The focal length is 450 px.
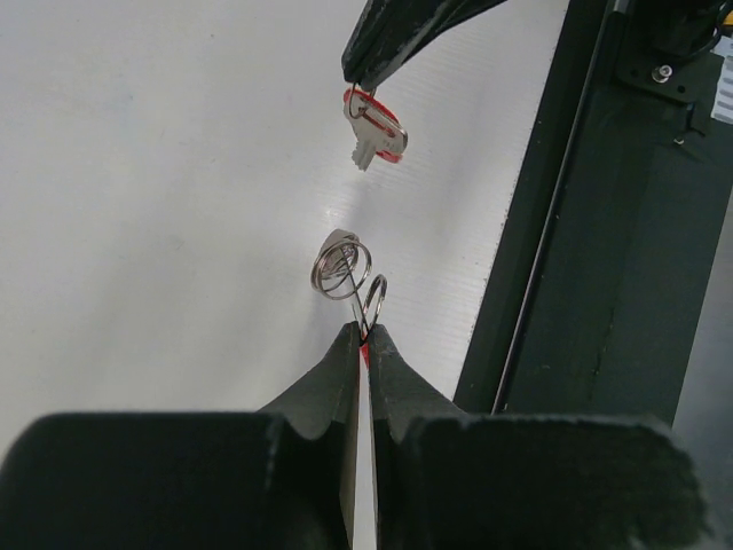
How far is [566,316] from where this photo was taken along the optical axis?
341mm

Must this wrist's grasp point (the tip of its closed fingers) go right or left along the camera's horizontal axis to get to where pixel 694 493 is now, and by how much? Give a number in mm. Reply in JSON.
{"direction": "right", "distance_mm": 24}

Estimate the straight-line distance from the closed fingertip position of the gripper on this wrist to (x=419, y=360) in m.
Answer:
0.192

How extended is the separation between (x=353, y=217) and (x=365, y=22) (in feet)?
0.740

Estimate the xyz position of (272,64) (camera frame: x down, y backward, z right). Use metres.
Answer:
(-0.167, -0.344, -0.075)

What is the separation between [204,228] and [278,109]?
10.7 centimetres

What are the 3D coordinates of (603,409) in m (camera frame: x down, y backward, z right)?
(0.095, -0.334, 0.175)

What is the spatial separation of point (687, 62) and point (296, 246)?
1.137 ft

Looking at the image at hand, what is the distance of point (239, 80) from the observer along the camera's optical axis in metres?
0.341

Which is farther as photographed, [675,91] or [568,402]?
[675,91]

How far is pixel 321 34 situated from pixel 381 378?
0.333 meters

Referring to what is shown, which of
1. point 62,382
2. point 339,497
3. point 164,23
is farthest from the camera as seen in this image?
point 164,23

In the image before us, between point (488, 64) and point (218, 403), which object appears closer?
point (218, 403)

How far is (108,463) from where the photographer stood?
0.032m

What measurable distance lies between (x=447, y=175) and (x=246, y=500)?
33.6 cm

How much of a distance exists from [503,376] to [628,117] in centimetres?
23.0

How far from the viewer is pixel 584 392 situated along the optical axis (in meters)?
0.335

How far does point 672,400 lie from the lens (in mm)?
339

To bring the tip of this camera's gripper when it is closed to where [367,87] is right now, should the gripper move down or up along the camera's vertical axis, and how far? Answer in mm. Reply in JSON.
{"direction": "up", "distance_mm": 72}

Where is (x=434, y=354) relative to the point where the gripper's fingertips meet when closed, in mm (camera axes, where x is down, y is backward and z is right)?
(37, -184, 50)

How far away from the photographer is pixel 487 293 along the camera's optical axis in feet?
1.122

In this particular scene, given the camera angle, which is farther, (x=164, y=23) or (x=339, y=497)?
(x=164, y=23)

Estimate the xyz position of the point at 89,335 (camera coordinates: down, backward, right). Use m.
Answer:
(0.038, -0.318, -0.199)

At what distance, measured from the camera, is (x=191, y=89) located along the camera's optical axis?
13.30 inches

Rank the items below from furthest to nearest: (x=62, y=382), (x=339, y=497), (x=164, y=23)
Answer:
(x=164, y=23) → (x=62, y=382) → (x=339, y=497)

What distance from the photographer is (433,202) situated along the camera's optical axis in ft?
1.128

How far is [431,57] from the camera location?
35.3cm
